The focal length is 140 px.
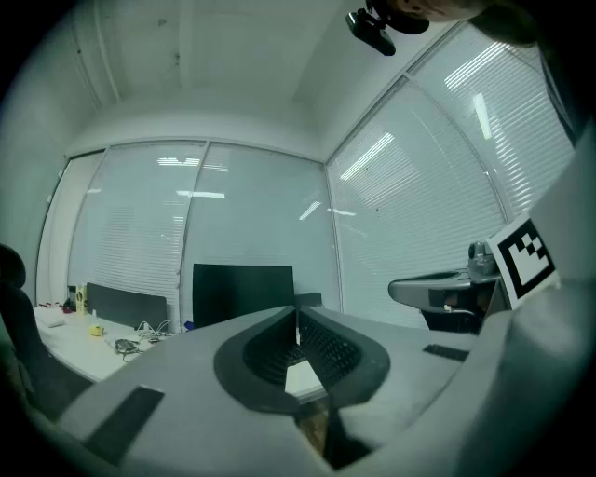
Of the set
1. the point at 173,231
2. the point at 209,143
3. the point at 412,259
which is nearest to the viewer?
the point at 412,259

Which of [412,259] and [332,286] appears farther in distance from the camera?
[332,286]

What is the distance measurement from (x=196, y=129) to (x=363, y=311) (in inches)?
85.63

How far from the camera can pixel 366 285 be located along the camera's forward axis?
909 millimetres

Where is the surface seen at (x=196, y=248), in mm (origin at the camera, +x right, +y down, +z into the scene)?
(-693, 66, 845)

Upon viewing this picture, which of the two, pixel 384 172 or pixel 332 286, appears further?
pixel 332 286

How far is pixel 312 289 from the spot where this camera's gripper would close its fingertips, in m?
1.016

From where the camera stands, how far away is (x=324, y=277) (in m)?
1.118

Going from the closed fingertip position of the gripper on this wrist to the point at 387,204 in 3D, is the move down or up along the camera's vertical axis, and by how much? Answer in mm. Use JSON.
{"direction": "up", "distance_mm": 273}

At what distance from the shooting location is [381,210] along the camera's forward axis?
84.3cm

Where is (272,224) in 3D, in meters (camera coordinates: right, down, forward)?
(-0.197, -0.113, 1.072)

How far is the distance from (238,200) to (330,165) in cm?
100.1

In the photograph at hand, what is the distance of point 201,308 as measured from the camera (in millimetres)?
591

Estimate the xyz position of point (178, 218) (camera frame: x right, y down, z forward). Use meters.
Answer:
(-0.863, -0.146, 0.832)

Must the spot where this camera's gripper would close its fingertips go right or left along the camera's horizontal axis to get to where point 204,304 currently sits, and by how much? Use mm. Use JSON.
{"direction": "left", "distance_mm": 486}

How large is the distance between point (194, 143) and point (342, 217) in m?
1.541

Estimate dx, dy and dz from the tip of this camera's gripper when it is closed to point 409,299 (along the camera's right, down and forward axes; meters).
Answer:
(0.126, 0.020, 0.026)

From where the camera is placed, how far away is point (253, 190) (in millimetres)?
1083

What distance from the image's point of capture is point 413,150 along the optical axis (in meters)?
0.612

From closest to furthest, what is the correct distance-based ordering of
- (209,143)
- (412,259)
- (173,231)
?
(412,259) → (173,231) → (209,143)

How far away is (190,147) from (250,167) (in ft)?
2.018

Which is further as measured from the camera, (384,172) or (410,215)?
(384,172)

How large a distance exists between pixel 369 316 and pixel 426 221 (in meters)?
0.708

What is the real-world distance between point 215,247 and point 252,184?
57.7 cm

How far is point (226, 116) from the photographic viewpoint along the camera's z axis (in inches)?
44.41

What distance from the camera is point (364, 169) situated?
0.970m

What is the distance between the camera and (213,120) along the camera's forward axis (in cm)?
106.7
